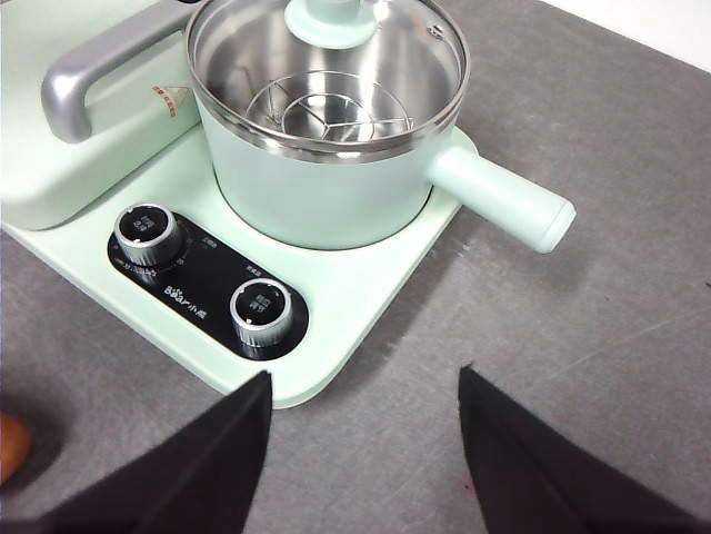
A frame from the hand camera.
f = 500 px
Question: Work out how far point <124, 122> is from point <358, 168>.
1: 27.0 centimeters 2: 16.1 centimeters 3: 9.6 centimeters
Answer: 2

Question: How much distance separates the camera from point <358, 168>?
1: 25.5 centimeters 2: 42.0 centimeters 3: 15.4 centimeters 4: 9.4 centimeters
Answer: 1

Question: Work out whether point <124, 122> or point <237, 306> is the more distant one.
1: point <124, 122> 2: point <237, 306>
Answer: 1

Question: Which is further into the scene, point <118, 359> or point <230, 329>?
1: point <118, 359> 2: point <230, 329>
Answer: 1

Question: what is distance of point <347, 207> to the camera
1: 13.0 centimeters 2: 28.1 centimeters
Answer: 2

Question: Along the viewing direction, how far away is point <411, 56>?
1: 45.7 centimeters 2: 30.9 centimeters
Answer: 2

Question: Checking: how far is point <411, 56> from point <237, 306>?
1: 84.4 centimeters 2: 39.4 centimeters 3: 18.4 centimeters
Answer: 3

